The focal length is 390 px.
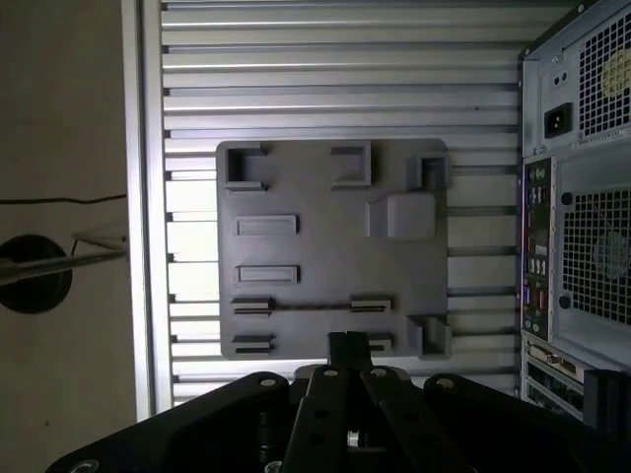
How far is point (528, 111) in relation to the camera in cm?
36.1

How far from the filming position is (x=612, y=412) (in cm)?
24.2

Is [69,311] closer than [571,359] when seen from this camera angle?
No

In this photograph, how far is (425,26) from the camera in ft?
1.198

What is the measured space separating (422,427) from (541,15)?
42.3 centimetres

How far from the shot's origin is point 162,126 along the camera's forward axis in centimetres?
37.1

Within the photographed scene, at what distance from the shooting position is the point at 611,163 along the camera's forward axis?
258 millimetres

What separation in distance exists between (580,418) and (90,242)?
4.028 ft

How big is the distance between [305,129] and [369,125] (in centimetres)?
6.1

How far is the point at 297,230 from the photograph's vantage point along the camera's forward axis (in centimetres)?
36.4

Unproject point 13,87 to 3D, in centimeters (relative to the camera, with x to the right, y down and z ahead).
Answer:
(-89.1, -45.2, 113.4)

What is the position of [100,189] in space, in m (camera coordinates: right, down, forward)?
(-0.637, -0.151, 1.141)

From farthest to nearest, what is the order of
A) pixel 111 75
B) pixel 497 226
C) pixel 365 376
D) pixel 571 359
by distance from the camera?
pixel 111 75 → pixel 497 226 → pixel 571 359 → pixel 365 376

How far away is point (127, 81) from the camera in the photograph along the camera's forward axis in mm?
366

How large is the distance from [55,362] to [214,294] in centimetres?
108.0

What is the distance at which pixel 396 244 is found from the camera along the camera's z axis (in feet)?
1.206

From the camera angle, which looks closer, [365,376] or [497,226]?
[365,376]

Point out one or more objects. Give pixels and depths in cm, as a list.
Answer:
- grey holder plate [315,216]: 36.5 cm
